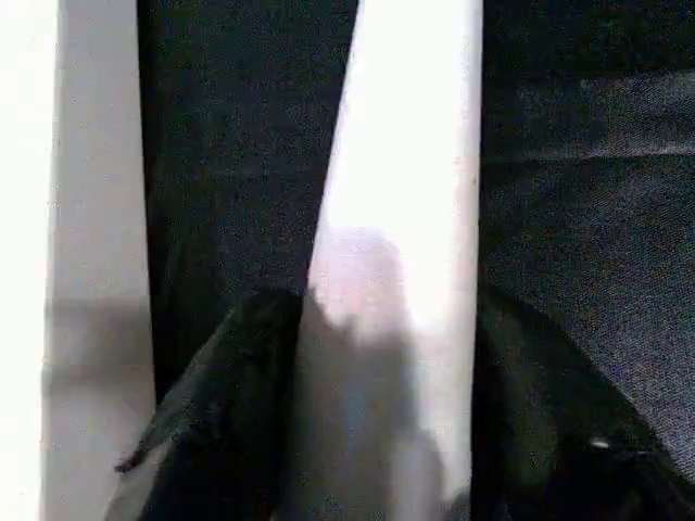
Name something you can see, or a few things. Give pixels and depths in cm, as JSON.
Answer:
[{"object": "white shaft", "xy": [396, 250], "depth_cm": 8.5}]

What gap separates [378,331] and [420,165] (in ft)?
0.118

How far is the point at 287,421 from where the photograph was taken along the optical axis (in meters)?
0.085

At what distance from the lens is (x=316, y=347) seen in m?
0.086

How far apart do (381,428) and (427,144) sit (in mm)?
58

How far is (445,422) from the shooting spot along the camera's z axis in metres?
0.080

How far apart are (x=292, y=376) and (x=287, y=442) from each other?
13 millimetres

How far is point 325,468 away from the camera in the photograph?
7.7 cm

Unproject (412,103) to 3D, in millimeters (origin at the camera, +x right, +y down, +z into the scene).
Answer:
(14, -35, 94)

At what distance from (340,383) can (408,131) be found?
0.054 m

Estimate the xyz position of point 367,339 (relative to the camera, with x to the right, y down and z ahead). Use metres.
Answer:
(0.004, 0.014, 0.081)

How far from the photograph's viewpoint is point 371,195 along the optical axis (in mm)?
90

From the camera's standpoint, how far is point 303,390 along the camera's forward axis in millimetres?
84

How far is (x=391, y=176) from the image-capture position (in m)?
0.090

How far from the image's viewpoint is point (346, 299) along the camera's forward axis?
3.34 inches
